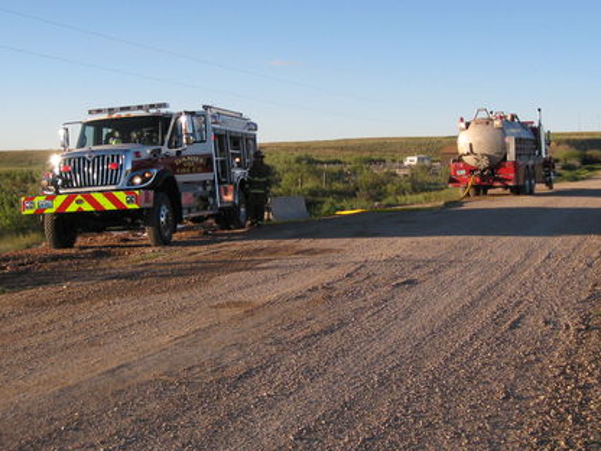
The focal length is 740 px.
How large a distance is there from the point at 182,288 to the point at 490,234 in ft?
22.3

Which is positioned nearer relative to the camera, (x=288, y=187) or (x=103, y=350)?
(x=103, y=350)

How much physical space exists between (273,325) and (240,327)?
323 mm

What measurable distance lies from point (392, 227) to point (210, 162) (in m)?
4.33

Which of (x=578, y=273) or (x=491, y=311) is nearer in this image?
(x=491, y=311)

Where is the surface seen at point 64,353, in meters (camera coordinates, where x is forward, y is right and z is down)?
(6.65, -2.05, 1.11)

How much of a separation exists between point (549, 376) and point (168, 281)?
19.7ft

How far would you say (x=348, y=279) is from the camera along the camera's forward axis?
9.79m

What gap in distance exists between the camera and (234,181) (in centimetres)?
1809

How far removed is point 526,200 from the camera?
2392 centimetres

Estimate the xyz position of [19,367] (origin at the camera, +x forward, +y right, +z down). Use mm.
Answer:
(6239, -2278, 1152)

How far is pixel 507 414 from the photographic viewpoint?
4.82 m

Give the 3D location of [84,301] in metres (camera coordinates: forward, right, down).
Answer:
(9.10, -2.58, 0.90)

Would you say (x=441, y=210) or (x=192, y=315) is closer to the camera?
(x=192, y=315)

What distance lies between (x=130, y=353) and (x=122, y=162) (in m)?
8.10

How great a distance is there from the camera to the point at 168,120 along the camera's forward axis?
50.8 feet

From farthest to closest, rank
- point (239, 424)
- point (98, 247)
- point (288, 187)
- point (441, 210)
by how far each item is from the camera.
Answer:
1. point (288, 187)
2. point (441, 210)
3. point (98, 247)
4. point (239, 424)

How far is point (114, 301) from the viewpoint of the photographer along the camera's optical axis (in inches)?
355

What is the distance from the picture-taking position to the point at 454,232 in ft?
48.2

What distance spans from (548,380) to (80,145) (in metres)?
12.1

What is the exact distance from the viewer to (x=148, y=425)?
4.77m

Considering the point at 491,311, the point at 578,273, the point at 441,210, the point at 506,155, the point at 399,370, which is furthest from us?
the point at 506,155

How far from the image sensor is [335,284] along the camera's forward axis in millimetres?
9513
